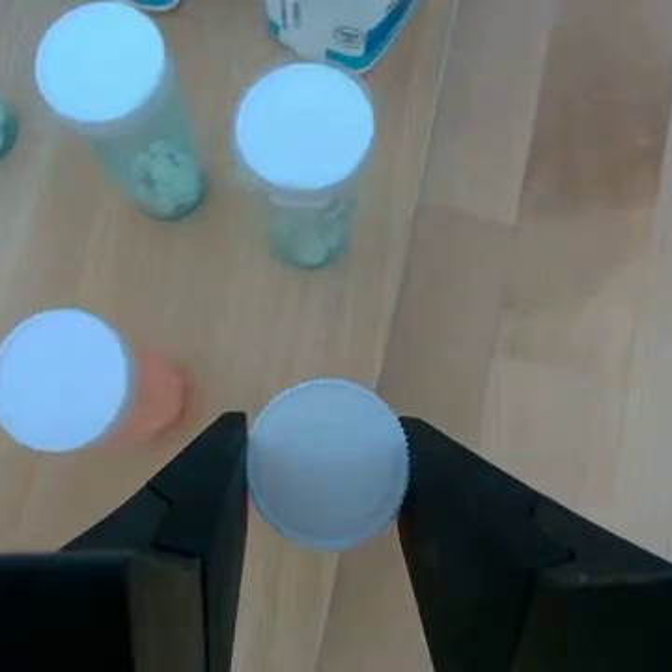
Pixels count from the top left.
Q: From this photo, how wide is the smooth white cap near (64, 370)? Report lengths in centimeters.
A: Probably around 2.6 cm.
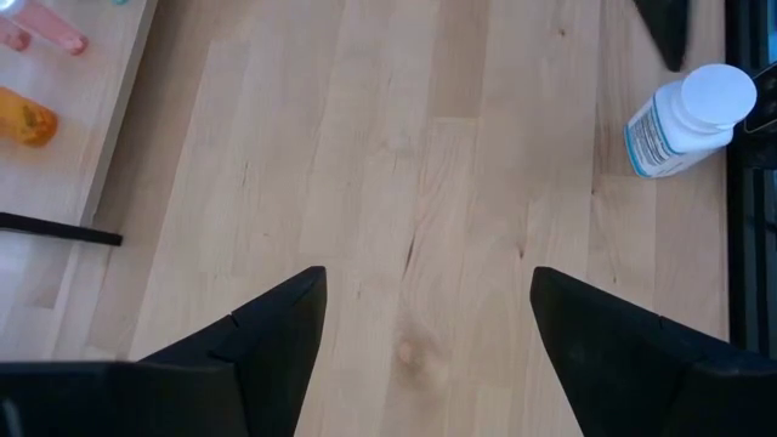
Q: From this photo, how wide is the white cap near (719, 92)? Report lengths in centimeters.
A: Probably around 3.9 cm.
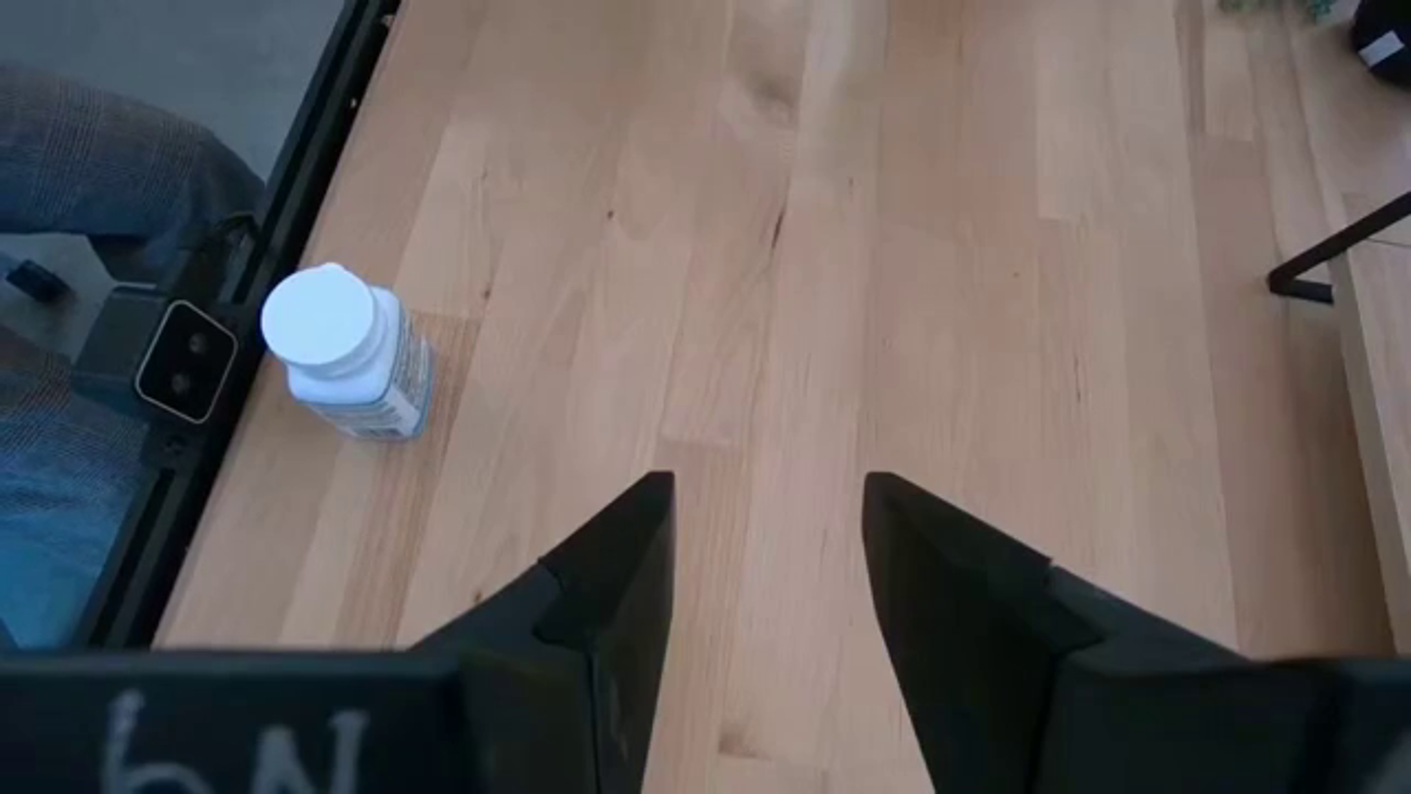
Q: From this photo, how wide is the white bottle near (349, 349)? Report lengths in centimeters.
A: Probably around 5.2 cm.
